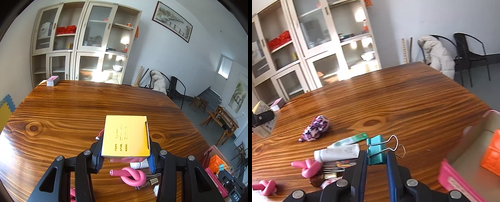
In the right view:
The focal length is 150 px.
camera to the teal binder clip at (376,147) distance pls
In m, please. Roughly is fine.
Around 0.12 m
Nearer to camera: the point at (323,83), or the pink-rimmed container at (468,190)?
The pink-rimmed container at (468,190)
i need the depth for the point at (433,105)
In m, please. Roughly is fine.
Around 0.39 m
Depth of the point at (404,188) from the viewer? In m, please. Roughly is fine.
Around 0.07 m
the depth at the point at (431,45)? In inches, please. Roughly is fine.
Around 66 in
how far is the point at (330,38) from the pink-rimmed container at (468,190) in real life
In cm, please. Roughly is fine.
Around 171 cm
